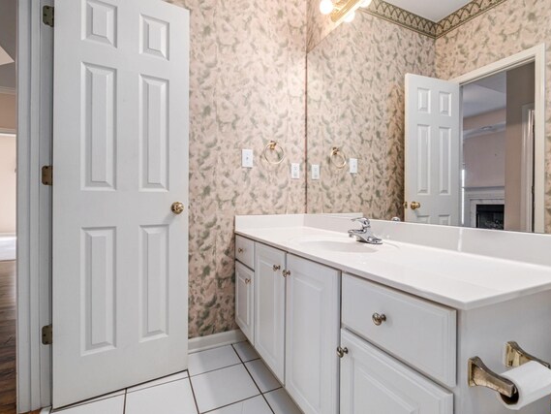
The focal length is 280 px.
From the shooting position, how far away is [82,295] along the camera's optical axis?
54.4 inches

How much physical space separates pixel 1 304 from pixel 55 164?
84.4 inches

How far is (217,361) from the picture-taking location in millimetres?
1691

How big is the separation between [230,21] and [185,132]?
0.85 meters

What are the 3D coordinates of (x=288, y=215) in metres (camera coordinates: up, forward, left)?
(-0.06, 2.04, -0.09)

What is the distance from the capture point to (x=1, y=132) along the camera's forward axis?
4791 mm

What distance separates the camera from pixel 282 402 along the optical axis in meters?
1.34

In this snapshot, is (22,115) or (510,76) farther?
(22,115)

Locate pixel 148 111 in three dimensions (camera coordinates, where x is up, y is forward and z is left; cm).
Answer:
(52, 153, 69)

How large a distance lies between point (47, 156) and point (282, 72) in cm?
152

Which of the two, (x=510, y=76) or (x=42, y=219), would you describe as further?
(x=42, y=219)

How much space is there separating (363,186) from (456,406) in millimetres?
1195

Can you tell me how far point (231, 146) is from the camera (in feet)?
6.11

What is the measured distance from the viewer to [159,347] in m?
1.55

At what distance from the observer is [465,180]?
3.54ft

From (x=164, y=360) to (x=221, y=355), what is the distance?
1.14ft

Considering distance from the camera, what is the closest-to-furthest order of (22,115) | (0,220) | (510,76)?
(510,76)
(22,115)
(0,220)

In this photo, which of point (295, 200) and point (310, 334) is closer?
point (310, 334)

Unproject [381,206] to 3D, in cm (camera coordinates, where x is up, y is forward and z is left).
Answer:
(1, 149, -56)

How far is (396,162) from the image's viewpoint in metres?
1.41

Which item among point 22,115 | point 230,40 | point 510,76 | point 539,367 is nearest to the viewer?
point 539,367

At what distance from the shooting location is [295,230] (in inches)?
74.5

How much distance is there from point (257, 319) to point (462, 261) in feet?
3.42
